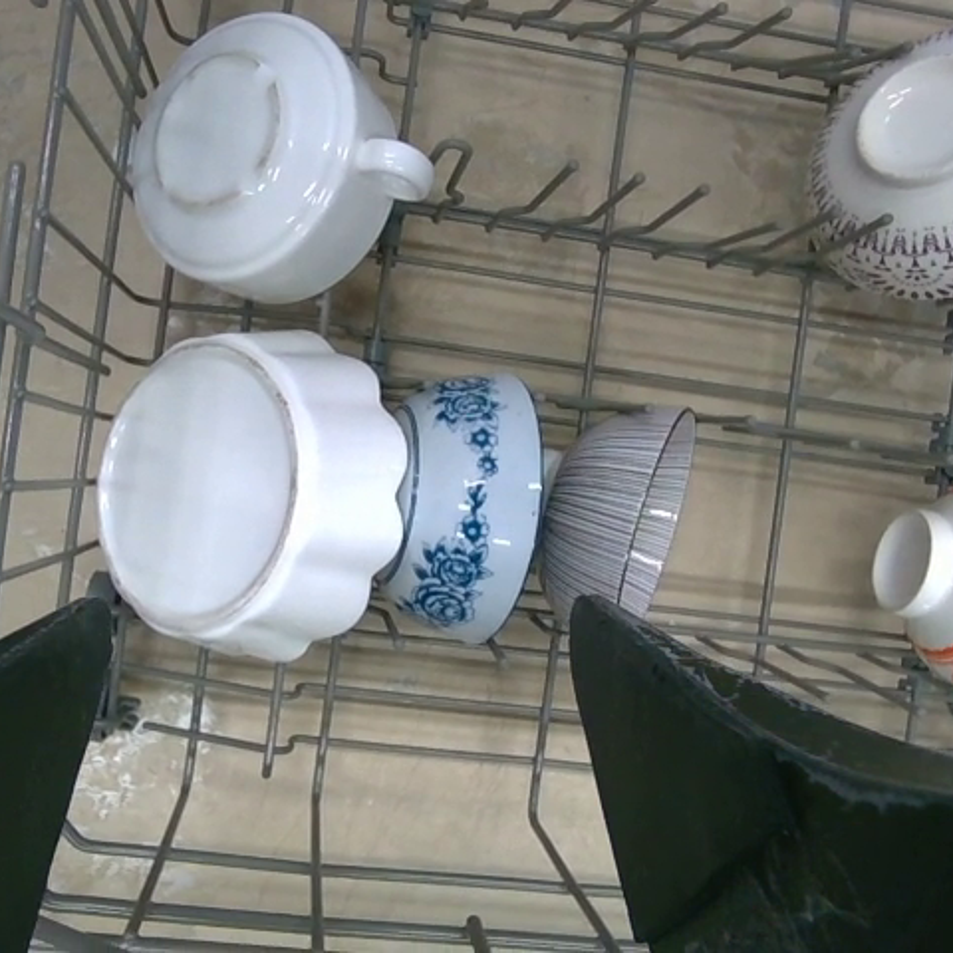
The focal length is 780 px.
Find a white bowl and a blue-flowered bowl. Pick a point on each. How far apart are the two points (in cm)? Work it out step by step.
White bowl: pixel (255, 461), depth ≈ 28.1 cm
Blue-flowered bowl: pixel (471, 497), depth ≈ 28.1 cm
Difference across the image ≈ 7.9 cm
Depth difference = 28.1 - 28.1 = 0.0 cm
Straight-line distance = √(difference across the image² + depth difference²) = √(7.9² + 0.0²) = 7.9 cm
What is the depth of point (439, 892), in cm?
41.4
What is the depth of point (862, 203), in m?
0.32
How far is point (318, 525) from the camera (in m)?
0.27
